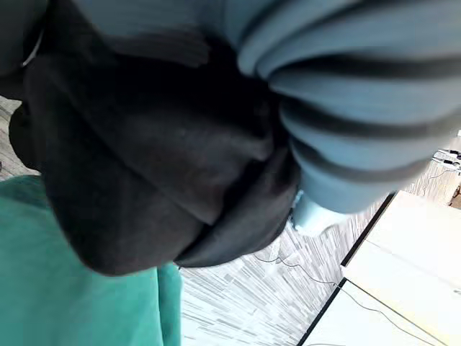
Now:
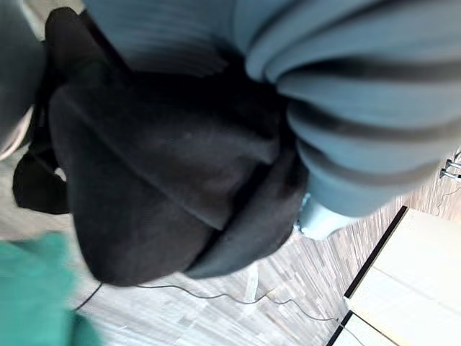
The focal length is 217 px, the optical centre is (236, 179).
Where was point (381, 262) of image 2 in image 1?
[373, 236]
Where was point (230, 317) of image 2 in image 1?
[257, 276]
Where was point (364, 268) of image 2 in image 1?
[359, 241]
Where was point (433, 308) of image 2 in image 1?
[416, 273]
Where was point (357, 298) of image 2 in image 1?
[351, 266]
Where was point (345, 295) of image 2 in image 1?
[341, 263]
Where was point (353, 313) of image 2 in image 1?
[347, 280]
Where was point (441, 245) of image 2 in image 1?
[425, 221]
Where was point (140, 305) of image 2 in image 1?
hidden
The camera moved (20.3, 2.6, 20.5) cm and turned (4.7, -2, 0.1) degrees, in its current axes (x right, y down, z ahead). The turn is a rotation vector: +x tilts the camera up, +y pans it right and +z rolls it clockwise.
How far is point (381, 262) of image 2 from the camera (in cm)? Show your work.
Same point in image 1: (373, 236)
Lens distortion: small
Without the rotation = (373, 236) rotated by (-4.7, 2, -0.1) degrees = (388, 257)
Disparity in x = 388 - 381 = 7 px, too small to triangulate
Depth ≈ 213.0 cm
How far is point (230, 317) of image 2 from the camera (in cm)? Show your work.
Same point in image 1: (257, 276)
Lens distortion: small
Without the rotation = (257, 276) rotated by (-4.7, 2, -0.1) degrees = (266, 299)
Disparity in x = 266 - 230 = 36 px
Pixels from centre = 266 - 236 = 30 px
Depth = (focal length × move right - pixels from centre × move ahead) / disparity = (217 × 20.3 - 30 × 20.5) / 36 = (4405.1 - 615) / 36 = 3790.1 / 36 = 105.3 cm
